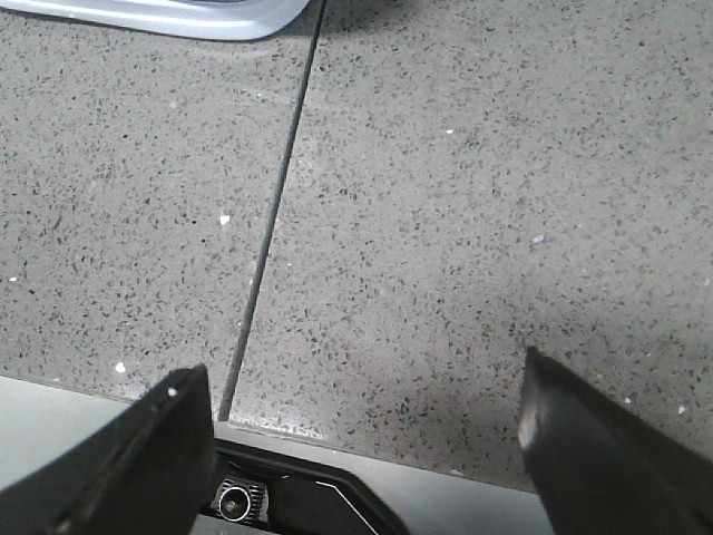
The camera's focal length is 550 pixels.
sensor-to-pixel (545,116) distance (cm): 25.5
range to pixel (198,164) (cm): 26.6
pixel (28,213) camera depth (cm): 26.8
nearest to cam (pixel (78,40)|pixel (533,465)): pixel (533,465)
